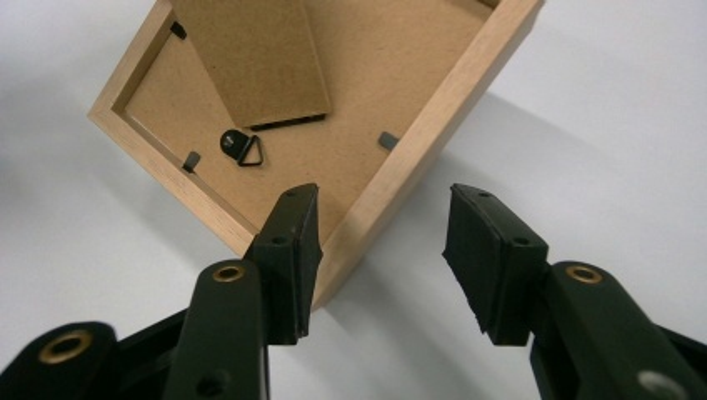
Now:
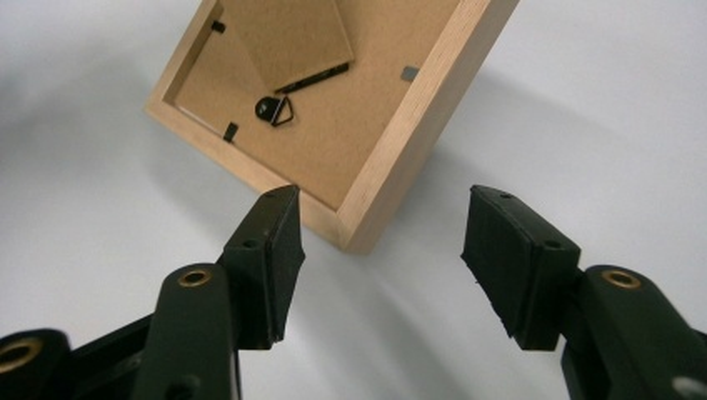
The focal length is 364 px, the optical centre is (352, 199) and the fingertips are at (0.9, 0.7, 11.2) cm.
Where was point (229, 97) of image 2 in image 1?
[190, 120]
